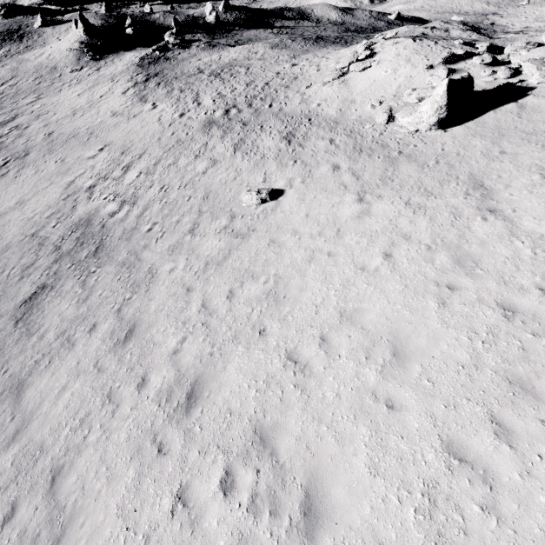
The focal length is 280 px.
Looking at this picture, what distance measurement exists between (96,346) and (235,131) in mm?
17688

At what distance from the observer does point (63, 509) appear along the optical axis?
6.92 m

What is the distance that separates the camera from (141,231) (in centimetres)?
1555

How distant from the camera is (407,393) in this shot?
669 centimetres

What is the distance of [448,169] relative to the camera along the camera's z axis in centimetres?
1266

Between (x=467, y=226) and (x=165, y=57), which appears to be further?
(x=165, y=57)

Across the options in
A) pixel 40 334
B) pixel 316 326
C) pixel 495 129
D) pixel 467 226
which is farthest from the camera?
pixel 495 129

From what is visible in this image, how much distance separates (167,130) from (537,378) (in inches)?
1070

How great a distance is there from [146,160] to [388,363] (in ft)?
70.9

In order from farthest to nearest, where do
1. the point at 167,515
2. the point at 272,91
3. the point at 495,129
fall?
the point at 272,91 > the point at 495,129 > the point at 167,515

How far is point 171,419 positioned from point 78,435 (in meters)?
3.03

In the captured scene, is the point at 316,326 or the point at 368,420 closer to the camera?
the point at 368,420

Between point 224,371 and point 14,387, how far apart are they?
8.24 meters

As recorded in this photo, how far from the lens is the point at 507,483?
5.12 m

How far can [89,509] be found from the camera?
6787 mm

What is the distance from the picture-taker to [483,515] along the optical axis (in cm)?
494

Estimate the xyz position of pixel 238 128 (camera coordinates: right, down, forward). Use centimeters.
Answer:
(-263, -1114, 2150)

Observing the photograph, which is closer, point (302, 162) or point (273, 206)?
point (273, 206)

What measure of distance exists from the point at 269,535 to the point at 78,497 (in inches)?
201

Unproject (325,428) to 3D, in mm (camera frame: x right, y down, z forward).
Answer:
(1264, 3743, 6652)

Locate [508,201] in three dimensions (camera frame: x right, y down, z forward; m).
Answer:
(8.66, -2.62, 10.30)

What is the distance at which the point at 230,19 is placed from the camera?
79110 mm

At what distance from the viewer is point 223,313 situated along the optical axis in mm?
10170
